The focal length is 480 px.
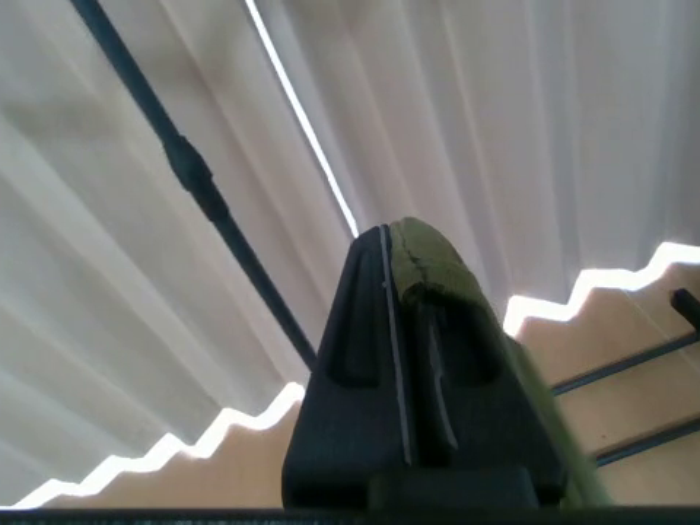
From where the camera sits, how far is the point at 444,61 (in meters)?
0.743

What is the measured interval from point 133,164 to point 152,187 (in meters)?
0.046

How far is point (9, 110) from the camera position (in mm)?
667

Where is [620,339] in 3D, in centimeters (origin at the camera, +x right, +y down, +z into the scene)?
(60.4, 17.1, 105.4)

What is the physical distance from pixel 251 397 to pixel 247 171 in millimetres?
619

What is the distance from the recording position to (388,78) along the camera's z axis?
74.2 cm

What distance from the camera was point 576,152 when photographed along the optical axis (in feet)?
2.911

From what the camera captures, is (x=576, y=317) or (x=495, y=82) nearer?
(x=495, y=82)

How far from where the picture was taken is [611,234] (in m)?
1.032

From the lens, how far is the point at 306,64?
0.688 m

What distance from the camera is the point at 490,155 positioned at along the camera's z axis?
34.25 inches

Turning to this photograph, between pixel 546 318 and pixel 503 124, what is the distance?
1.767 feet

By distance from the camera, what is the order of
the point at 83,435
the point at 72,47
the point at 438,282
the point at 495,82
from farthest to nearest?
1. the point at 83,435
2. the point at 495,82
3. the point at 72,47
4. the point at 438,282

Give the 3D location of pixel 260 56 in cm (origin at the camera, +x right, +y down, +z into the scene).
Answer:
(-12.7, -29.3, 67.7)

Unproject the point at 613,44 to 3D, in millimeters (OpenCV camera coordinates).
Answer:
(428, -355, 765)

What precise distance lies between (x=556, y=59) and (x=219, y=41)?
0.523 m

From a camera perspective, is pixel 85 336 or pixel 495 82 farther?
pixel 85 336

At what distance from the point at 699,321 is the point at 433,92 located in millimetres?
766

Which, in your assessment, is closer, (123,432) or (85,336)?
(85,336)

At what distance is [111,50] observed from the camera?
0.408 meters

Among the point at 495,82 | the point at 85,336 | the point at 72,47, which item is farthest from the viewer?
the point at 85,336

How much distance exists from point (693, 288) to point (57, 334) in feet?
4.496

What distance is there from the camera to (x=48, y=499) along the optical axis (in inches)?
53.02
